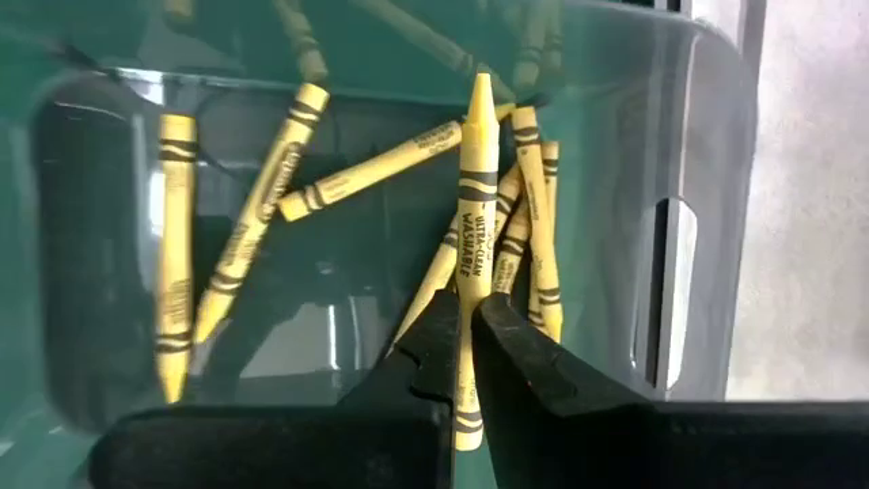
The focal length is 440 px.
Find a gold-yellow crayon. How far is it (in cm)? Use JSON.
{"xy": [281, 162], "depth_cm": 14.4}
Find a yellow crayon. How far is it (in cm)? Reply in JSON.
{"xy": [526, 133], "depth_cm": 16.1}
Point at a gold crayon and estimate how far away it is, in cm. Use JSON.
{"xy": [478, 158], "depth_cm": 9.3}
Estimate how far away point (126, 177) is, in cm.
13.9
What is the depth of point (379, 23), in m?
0.104
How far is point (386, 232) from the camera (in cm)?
16.4
